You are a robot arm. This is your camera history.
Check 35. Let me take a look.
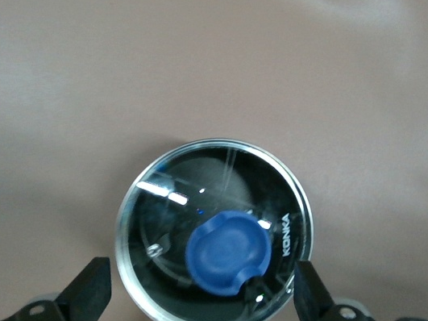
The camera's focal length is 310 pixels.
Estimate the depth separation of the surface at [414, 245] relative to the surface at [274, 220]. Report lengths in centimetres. 7.4
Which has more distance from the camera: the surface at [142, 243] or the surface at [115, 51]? surface at [115, 51]
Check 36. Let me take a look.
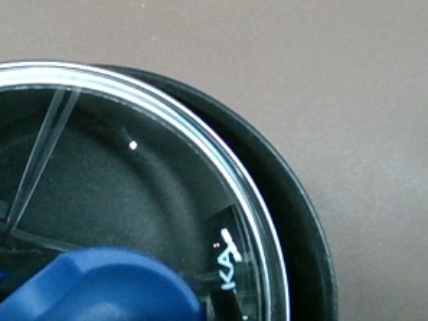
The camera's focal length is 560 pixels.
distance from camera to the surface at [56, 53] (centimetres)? 26.1
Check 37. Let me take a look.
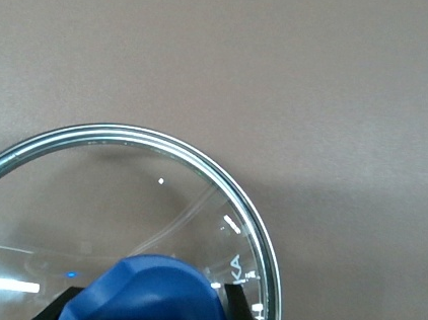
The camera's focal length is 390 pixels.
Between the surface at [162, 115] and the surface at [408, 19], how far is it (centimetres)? 18.4
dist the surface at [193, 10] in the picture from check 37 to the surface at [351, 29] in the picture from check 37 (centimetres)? 10.9
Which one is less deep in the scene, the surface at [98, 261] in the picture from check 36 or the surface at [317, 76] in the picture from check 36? surface at [98, 261] in the picture from check 36
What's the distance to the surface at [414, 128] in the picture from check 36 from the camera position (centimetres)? 30.5
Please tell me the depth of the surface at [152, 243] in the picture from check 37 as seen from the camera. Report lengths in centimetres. 24.6
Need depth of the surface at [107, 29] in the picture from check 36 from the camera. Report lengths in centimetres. 26.7
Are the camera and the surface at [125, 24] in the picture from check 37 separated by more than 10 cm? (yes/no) yes
